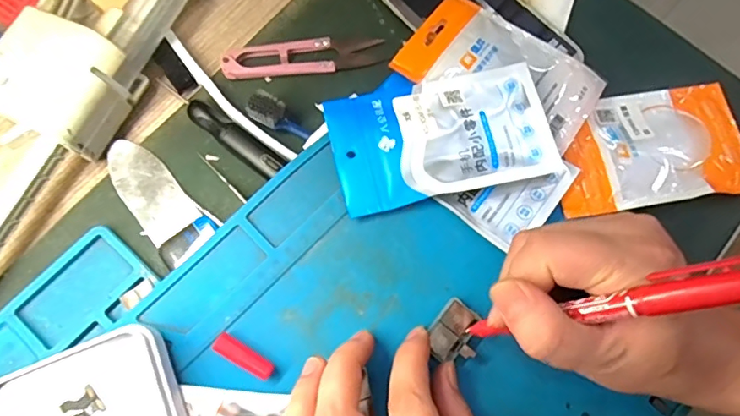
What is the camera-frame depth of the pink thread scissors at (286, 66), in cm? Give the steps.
Edge pixels: (220, 65), (391, 50)
Physical span across the view ~ 10.6 cm
Span in pixels = sqrt((391 - 220)**2 + (65 - 50)**2) = 172 px
Focal length ~ 500 px
Distance from the camera = focal length * physical span / span in pixels = 500 * 10.6 / 172 = 30.8 cm
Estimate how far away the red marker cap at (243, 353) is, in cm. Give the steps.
Edge pixels: (215, 338), (272, 375)
Physical span across the view ~ 3.5 cm
Span in pixels = sqrt((272 - 215)**2 + (375 - 338)**2) = 68 px
Distance from the camera = focal length * physical span / span in pixels = 500 * 3.5 / 68 = 25.7 cm
